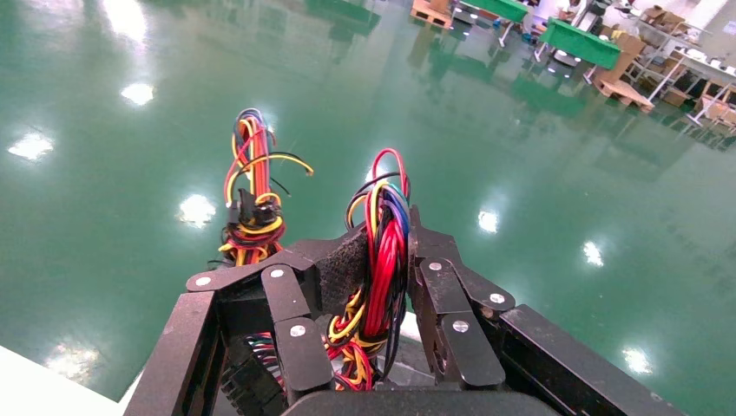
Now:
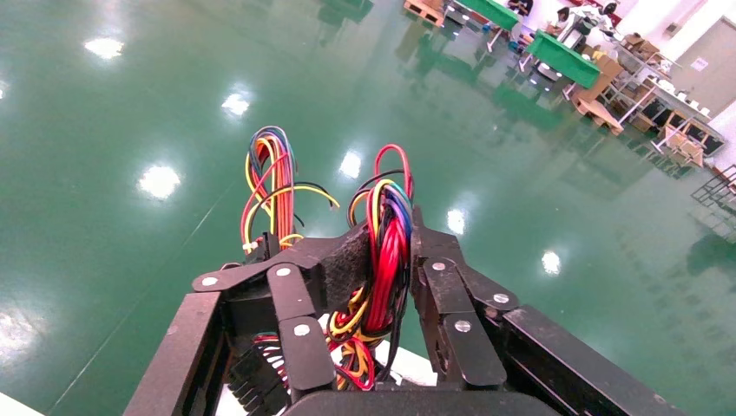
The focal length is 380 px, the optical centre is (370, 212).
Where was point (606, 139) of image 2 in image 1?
[637, 118]
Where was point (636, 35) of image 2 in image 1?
[656, 7]
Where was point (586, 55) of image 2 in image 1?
[604, 36]
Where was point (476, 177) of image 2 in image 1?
[499, 171]
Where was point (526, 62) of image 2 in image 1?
[541, 52]
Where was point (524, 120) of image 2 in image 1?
[546, 110]
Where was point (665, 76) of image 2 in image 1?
[694, 45]
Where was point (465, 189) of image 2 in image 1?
[493, 186]
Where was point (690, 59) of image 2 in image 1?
[721, 24]
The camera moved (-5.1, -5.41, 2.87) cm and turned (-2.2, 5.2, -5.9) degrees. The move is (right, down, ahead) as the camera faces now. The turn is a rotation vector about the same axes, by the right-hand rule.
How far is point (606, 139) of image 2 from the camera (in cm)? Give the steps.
In image 1: (637, 118)
Lens distortion: small
Without the rotation = (637, 118) rotated by (2.2, -5.2, 5.9) degrees = (599, 133)
Disparity in x = 599 − 606 = -7 px, too small to triangulate
Depth by eye ≈ 414.3 cm
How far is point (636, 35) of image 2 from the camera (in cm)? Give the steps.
In image 1: (656, 7)
Lens distortion: small
Without the rotation = (656, 7) rotated by (2.2, -5.2, 5.9) degrees = (629, 29)
Disparity in x = 629 − 636 = -7 px, too small to triangulate
Depth by eye ≈ 455.0 cm
